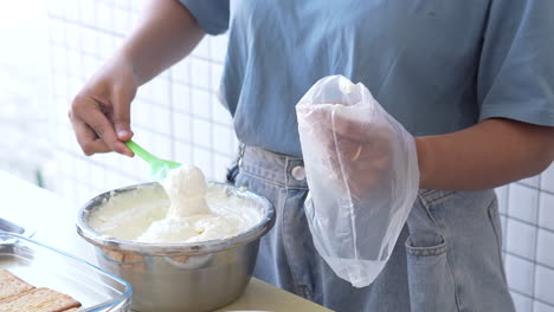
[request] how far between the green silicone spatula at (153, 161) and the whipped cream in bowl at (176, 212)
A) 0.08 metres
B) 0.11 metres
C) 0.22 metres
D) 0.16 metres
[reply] B
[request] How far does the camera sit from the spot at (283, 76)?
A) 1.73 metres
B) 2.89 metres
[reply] A
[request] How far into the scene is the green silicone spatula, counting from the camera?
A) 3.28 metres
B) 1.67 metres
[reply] B
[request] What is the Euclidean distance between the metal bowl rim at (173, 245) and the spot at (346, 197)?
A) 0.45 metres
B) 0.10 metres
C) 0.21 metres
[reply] C
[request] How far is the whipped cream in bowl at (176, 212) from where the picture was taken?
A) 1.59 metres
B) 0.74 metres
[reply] A
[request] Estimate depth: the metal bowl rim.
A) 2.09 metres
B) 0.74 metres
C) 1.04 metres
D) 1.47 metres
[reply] D
